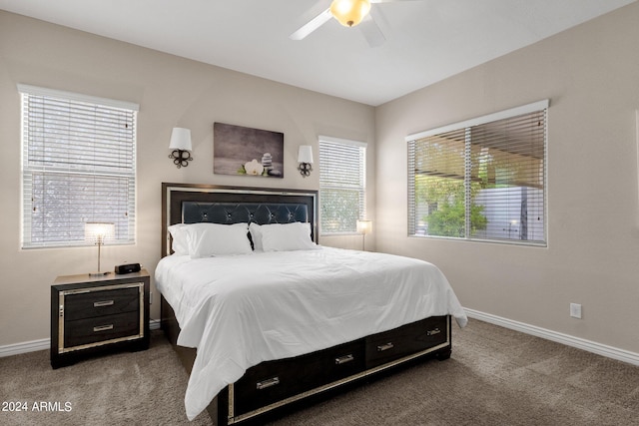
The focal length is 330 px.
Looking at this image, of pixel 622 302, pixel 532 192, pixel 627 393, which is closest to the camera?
pixel 627 393

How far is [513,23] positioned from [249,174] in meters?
3.10

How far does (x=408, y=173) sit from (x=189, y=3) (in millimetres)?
3317

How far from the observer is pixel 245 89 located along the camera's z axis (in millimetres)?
4047

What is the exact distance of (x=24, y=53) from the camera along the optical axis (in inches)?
113

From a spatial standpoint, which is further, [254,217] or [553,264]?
[254,217]

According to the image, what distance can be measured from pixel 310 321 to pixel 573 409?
5.63 feet

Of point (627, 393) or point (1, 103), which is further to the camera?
point (1, 103)

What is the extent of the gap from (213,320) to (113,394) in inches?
44.0

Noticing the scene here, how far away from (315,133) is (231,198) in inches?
62.3

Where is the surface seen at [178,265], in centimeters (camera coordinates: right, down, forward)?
(-119, 44, 275)

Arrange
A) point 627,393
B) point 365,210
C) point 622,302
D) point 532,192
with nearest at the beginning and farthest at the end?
point 627,393
point 622,302
point 532,192
point 365,210

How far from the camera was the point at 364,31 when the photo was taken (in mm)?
2406

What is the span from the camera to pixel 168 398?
6.94ft

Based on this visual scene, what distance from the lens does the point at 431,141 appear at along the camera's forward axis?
14.5ft

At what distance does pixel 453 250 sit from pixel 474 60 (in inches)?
88.4

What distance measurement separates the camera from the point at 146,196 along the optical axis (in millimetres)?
3416

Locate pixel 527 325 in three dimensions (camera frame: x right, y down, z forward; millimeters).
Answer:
(2135, 1157, 3354)

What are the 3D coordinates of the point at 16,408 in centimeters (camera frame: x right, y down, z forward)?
(-186, 120, 201)

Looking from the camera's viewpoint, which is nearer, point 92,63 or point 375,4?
point 375,4

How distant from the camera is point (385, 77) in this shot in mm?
4145

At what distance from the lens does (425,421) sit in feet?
6.21

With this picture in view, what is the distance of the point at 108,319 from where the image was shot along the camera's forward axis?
2715 millimetres
